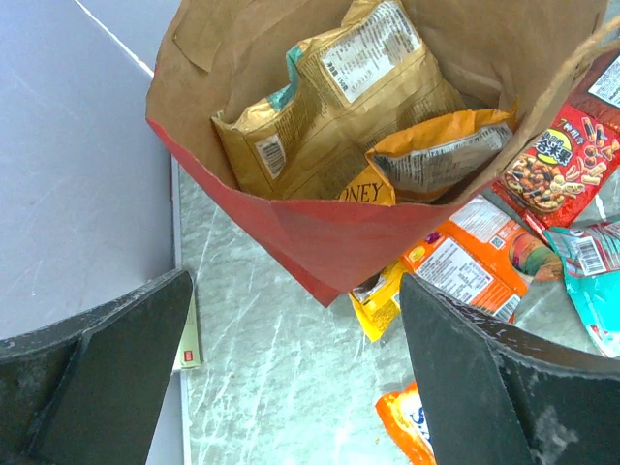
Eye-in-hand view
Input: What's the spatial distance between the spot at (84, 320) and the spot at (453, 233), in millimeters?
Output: Approx. 363 mm
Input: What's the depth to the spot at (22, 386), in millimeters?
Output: Approx. 67 mm
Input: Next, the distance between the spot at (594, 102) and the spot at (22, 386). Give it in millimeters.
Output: Approx. 537 mm
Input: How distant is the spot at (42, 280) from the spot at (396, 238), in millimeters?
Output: Approx. 323 mm
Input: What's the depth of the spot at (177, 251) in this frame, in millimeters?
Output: Approx. 523 mm
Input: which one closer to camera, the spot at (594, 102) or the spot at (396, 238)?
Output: The spot at (396, 238)
